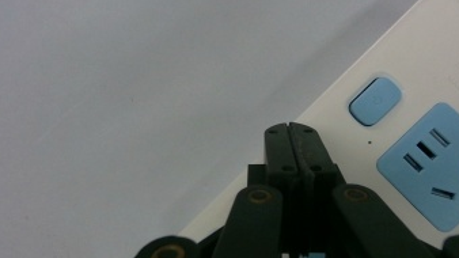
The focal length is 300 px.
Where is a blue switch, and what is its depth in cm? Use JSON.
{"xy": [375, 99], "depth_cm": 10.7}
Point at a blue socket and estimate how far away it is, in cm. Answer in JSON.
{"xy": [446, 164], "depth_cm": 10.3}
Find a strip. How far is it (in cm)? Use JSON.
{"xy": [452, 99], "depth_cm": 10.5}
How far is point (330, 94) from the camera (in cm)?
11.2
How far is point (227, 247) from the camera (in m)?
0.053
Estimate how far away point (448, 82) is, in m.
0.105
